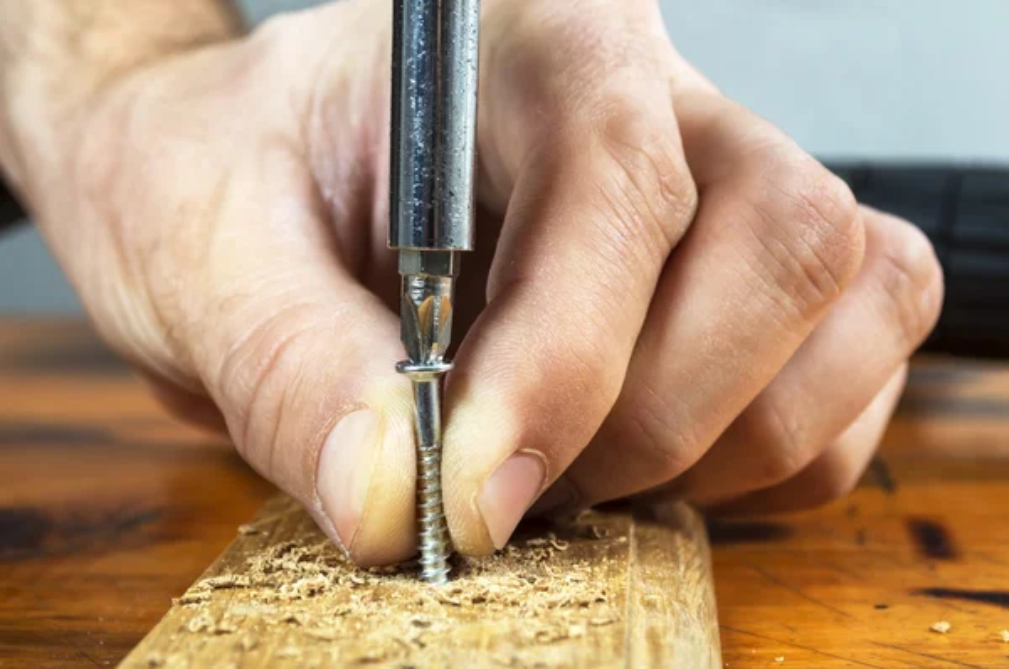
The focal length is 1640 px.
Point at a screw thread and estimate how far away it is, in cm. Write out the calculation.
Pixel: (433, 518)
Edge pixels: (427, 447), (436, 584)
Size in pixels = √((436 - 427)² + (584 - 447)²) = 137 px
Actual size ≈ 1.8 cm
Distance = focal length · actual size / size in pixels = 1640 · 1.8 / 137 = 21.5 cm
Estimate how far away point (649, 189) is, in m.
0.237
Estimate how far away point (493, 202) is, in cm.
27.2
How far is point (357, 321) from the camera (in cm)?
22.9
